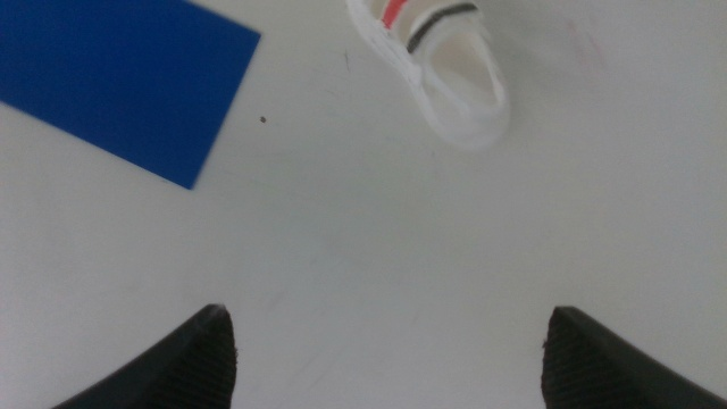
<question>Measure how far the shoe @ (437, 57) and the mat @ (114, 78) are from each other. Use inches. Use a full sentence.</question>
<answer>distance from the shoe @ (437, 57) to the mat @ (114, 78) is roughly 7.7 inches</answer>
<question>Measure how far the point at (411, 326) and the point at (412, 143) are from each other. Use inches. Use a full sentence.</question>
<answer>distance from the point at (411, 326) to the point at (412, 143) is roughly 4.4 inches</answer>
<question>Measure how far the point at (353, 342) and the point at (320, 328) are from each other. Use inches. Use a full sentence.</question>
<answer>distance from the point at (353, 342) to the point at (320, 328) is roughly 0.9 inches</answer>
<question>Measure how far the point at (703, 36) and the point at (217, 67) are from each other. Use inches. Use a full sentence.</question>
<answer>distance from the point at (703, 36) to the point at (217, 67) is roughly 11.3 inches</answer>
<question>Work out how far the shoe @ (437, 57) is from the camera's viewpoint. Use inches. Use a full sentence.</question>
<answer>The distance from the camera to the shoe @ (437, 57) comes out to 12.0 inches.</answer>
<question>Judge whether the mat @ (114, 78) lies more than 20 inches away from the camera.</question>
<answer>no</answer>
